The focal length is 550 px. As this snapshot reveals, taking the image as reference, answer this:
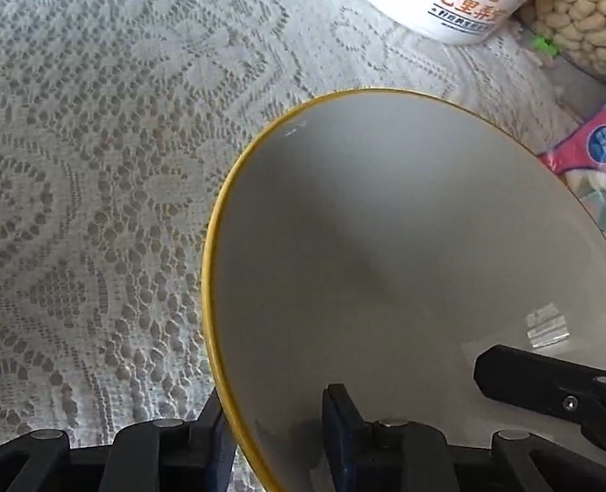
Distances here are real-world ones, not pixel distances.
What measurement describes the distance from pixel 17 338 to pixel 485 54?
0.340 meters

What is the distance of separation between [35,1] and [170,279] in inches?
6.08

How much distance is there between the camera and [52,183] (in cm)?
18.1

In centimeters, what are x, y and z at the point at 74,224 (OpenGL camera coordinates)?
(-7.8, 0.8, -17.7)

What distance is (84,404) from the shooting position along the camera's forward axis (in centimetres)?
15.1

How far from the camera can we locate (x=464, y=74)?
0.332 metres

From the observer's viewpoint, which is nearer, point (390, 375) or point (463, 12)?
point (390, 375)

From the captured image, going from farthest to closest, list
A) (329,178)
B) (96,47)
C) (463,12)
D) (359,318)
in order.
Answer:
(463,12)
(96,47)
(359,318)
(329,178)

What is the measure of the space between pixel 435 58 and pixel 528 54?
0.116m

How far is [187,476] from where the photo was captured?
93mm

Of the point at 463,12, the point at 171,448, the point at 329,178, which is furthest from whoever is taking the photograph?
the point at 463,12

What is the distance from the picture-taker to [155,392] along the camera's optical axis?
0.532ft

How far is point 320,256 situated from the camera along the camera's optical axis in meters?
0.155

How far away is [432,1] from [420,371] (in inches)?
8.82

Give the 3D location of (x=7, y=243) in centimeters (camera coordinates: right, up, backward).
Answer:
(-9.8, 0.2, -16.4)

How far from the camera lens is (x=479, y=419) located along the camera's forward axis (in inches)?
7.10

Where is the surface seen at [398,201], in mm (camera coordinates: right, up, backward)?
(30, 14, -169)

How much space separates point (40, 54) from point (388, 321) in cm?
17.9

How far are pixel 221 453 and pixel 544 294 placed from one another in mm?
131

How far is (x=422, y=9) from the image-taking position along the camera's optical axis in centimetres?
30.6

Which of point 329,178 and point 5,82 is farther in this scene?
point 5,82

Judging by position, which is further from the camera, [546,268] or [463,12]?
[463,12]

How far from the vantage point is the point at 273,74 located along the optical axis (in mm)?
254
